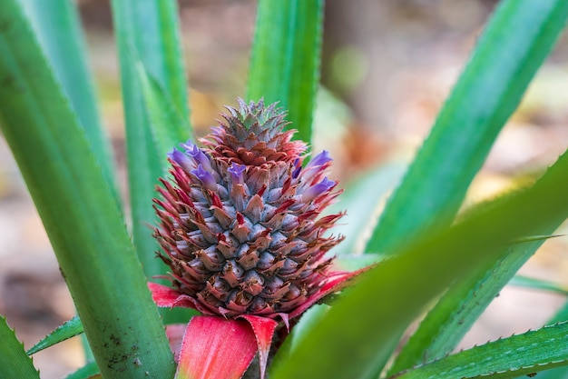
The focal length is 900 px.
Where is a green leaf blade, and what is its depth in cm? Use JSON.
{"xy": [58, 335], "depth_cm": 43.4}
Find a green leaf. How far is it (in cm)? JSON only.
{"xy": [466, 304], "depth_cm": 46.2}
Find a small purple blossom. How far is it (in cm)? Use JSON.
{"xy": [318, 189], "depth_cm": 47.0}
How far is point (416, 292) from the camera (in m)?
0.314
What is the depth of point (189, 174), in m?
0.470
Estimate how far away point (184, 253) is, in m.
0.463
